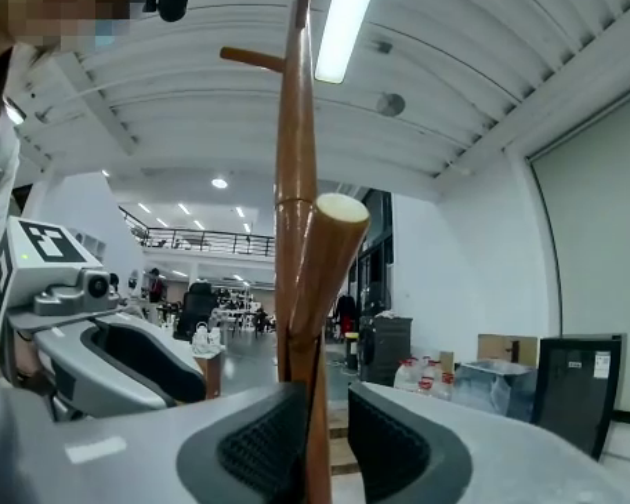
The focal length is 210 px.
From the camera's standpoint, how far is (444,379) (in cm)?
139.7

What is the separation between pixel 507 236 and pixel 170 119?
132.50 inches

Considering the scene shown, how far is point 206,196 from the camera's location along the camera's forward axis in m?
5.098

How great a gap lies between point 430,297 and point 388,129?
201.6cm

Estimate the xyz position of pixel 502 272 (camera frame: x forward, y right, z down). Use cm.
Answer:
(146.0, 165.4, 12.5)

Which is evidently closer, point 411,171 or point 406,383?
point 406,383

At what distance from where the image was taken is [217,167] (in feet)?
7.096

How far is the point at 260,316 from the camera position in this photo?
559.1 centimetres

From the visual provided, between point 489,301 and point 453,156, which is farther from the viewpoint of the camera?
point 453,156

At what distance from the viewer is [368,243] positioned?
552.7 cm

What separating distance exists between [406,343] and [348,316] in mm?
3032

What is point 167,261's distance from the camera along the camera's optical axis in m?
5.582

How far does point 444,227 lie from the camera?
7.719 feet

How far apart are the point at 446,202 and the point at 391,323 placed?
165.8cm

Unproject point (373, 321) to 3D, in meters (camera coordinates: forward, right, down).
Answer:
(2.232, 0.673, 0.780)

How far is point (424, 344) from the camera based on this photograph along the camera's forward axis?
2.312 metres

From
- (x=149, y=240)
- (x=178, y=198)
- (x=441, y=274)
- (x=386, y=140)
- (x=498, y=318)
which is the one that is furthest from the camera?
(x=149, y=240)

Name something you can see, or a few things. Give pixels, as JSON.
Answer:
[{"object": "wooden peg", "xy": [322, 278]}]
